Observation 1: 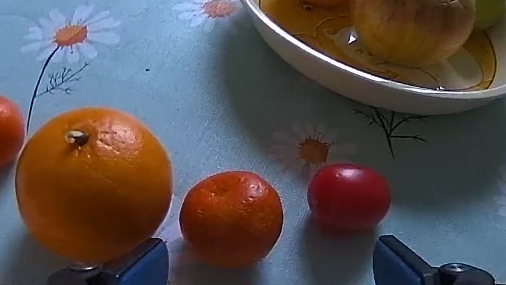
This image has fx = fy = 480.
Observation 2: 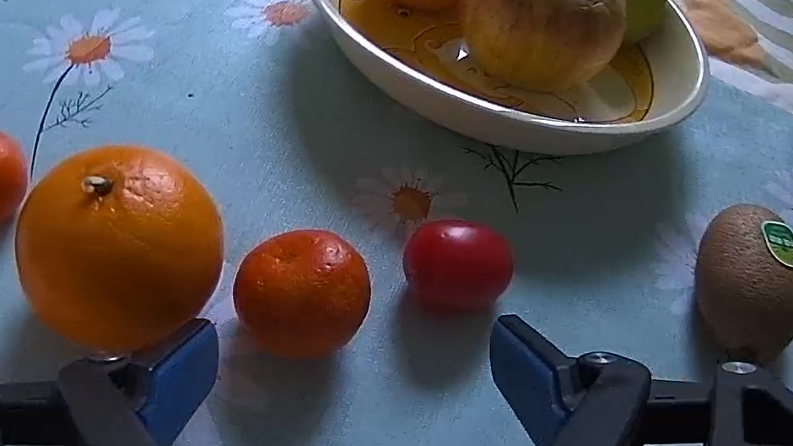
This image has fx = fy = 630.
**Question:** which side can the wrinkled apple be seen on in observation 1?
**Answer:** right

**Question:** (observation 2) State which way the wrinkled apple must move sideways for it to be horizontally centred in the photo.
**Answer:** left

